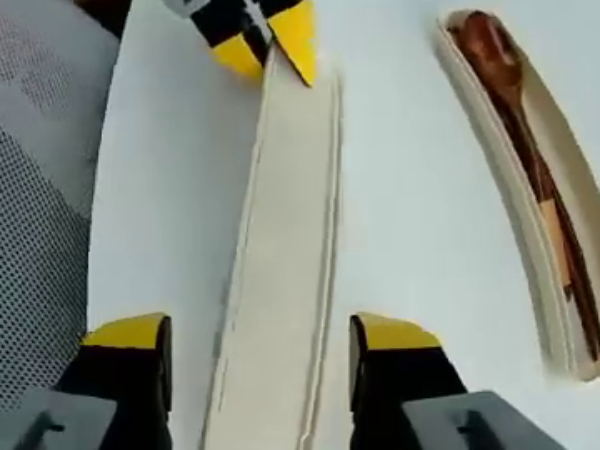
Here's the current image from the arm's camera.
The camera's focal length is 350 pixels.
**Question:** Is distance camera to the pale wooden lid at (279, 289) smaller than 8 in? Return a boolean.
**Answer:** True

**Question:** Camera-wise, the point at (92, 105) or the point at (344, 214), which is closer? Answer in a sentence.
**Answer:** It looks like the point at (344, 214) is nearer.

**Question:** Distance of the point at (102, 129) from the lens? Answer in a sentence.
**Answer:** I'd estimate 9.7 in.

**Question:** Measure the straight-line distance from the pale wooden lid at (279, 289) to the point at (344, 214). Tell me briefly.
**Answer:** About 2.3 in.

**Question:** Calculate the distance from the point at (102, 129) to the point at (327, 437). Tell me briefly.
**Answer:** Around 10.6 in, point to point.

**Question:** Any idea how far the point at (92, 105) is from the point at (10, 15)? Tell me briefly.
**Answer:** ~4.2 in

**Question:** does the point at (10, 15) exceed 3 in in distance from the camera
Return a boolean.
**Answer:** True

**Question:** What distance is the point at (327, 437) from the camera at? Answer in a sentence.
**Answer:** Its depth is about 5.7 in.

